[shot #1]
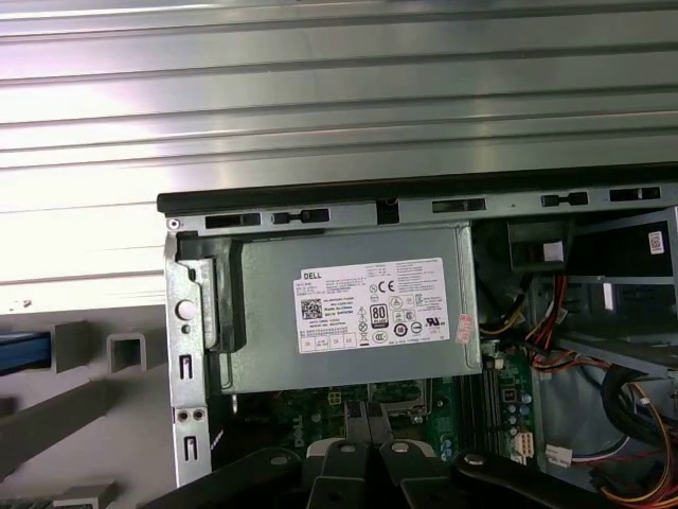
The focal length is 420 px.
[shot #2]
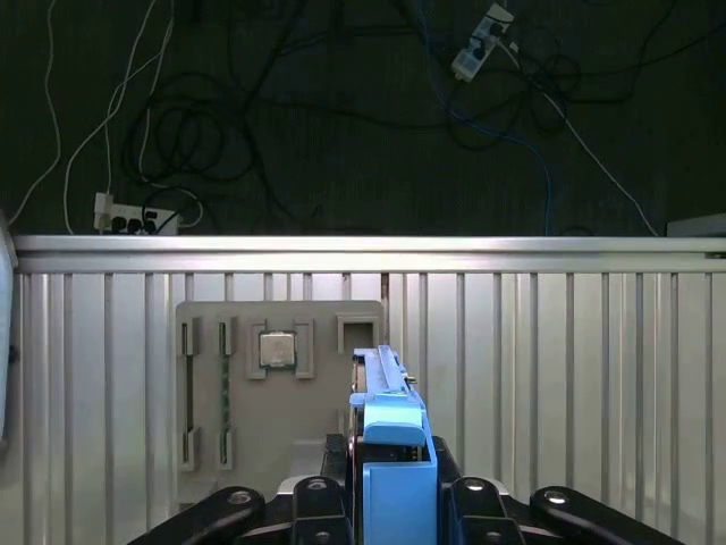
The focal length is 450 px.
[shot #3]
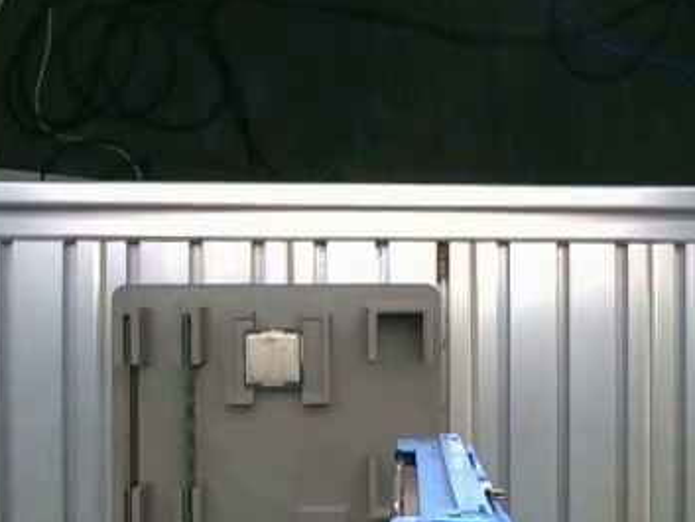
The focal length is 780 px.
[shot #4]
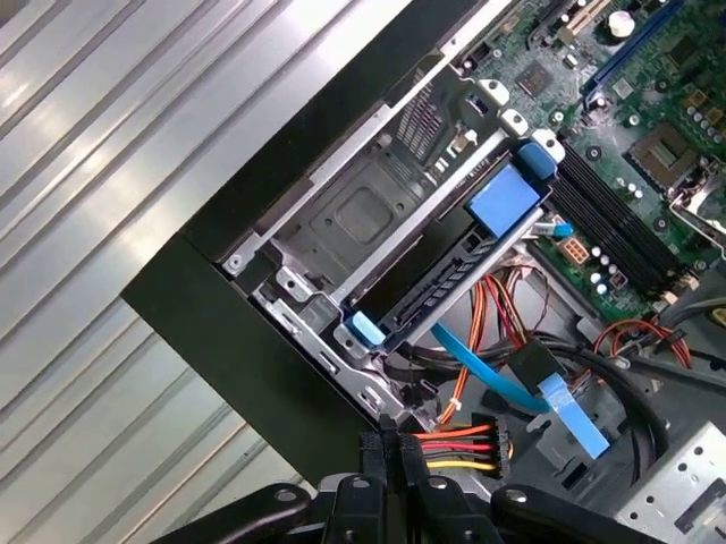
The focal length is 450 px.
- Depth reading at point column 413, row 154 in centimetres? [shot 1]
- I'd say 38.2 centimeters.
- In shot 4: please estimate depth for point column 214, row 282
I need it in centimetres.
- It's about 18.0 centimeters away.
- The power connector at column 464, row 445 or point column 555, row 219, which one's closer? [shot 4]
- The power connector at column 464, row 445, I think.
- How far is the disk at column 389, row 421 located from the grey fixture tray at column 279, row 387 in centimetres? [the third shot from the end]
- Looks like 33.6 centimeters.
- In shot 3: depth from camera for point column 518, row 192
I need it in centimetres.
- 51.0 centimeters, roughly.
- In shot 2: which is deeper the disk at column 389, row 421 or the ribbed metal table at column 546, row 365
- The ribbed metal table is more distant.
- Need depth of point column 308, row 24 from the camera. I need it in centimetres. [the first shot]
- It's about 38.3 centimeters away.
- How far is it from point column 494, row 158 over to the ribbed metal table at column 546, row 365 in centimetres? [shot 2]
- About 97.1 centimeters.
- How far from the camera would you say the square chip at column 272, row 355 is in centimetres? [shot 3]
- Somewhere near 48.5 centimeters.
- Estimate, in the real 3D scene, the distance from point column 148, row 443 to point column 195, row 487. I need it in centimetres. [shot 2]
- Roughly 7.1 centimeters.
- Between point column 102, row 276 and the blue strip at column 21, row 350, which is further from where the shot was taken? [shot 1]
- The farther one is point column 102, row 276.
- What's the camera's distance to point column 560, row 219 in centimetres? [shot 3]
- Somewhere near 50.9 centimeters.
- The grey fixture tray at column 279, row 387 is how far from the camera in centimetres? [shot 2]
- 44.8 centimeters, roughly.
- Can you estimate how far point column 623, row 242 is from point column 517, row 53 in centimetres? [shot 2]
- approx 105.7 centimeters
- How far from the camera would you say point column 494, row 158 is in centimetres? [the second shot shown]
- About 132.0 centimeters from the camera.
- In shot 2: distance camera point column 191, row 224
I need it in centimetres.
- It's roughly 127.2 centimeters from the lens.
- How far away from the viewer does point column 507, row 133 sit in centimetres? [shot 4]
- It's 20.1 centimeters away.
